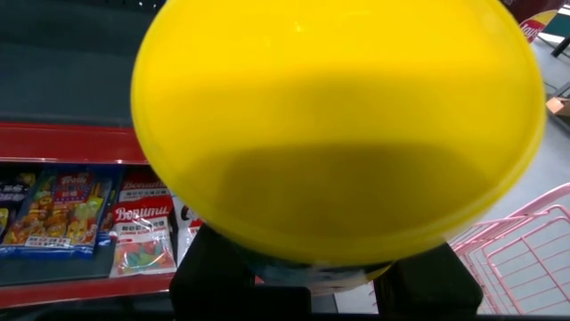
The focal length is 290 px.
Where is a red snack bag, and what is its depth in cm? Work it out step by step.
Pixel: (143, 250)
Endpoints: (139, 200), (143, 273)
Apparent size = sqrt((143 - 139)^2 + (273 - 200)^2) = 73 px
Actual size: about 16.2 cm
Distance from the camera = focal length * actual size / apparent size = 290 * 16.2 / 73 = 64.4 cm
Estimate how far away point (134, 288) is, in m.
0.598
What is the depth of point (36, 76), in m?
0.334
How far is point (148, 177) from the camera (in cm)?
72.9
